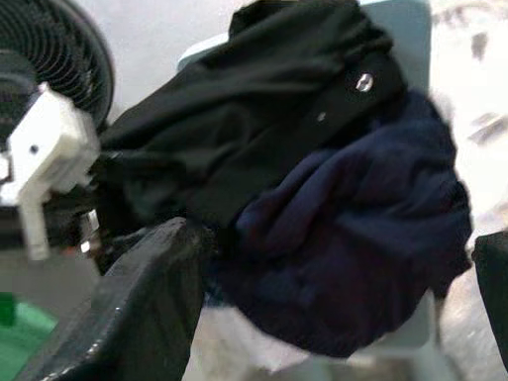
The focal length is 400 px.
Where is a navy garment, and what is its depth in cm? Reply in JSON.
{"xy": [364, 228], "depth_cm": 32.5}
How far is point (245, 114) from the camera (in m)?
0.357
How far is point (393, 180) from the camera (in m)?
0.329
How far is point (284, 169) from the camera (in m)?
0.353
